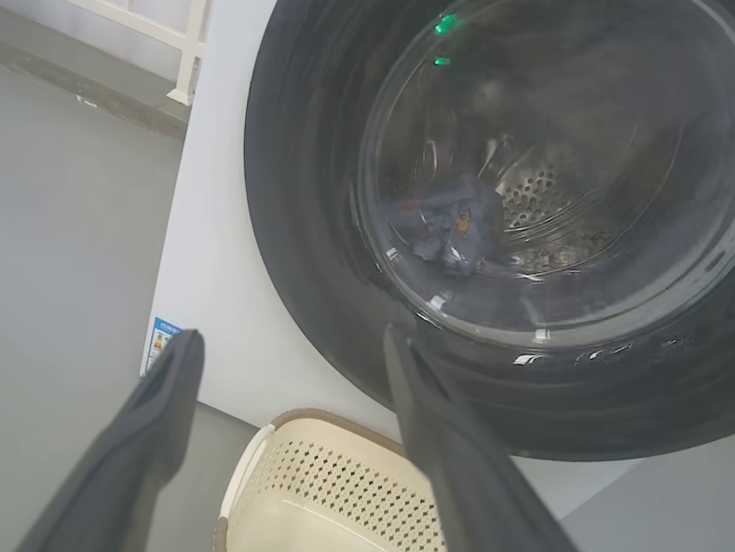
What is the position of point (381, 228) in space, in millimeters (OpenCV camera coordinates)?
(13, -46, 446)

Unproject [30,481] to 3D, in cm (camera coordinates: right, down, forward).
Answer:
(-35.4, 21.9, 43.5)

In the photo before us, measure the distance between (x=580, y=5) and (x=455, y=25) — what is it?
88 millimetres

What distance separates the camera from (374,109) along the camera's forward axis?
0.380m

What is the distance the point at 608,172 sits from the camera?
1.384 ft

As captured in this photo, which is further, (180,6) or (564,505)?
(180,6)

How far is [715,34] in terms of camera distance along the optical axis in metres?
0.322

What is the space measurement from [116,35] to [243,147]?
1.015m

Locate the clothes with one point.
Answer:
(452,226)

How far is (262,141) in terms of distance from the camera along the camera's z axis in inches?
14.19

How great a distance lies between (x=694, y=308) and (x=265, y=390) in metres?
0.441

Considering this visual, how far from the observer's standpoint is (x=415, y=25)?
33.7cm

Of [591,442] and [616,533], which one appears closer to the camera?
[591,442]

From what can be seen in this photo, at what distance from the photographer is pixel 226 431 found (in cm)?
58.9

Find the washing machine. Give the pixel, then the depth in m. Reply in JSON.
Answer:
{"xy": [209, 213], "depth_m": 0.438}

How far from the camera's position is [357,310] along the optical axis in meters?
0.441

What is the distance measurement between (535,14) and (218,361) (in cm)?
47.8

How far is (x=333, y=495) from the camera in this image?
0.551m
